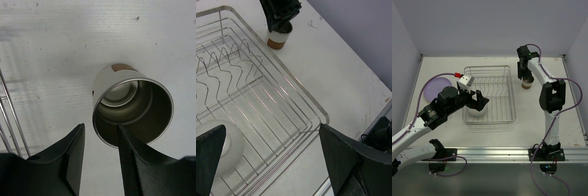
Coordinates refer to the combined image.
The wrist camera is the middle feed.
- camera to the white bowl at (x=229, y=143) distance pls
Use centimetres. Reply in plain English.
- The depth of the white bowl at (x=229, y=143) is 29.3 centimetres.
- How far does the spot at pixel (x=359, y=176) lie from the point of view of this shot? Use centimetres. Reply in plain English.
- The distance between the lens and the spot at pixel (x=359, y=176) is 7.9 centimetres.
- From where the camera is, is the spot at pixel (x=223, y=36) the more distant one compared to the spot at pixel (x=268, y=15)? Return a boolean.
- true
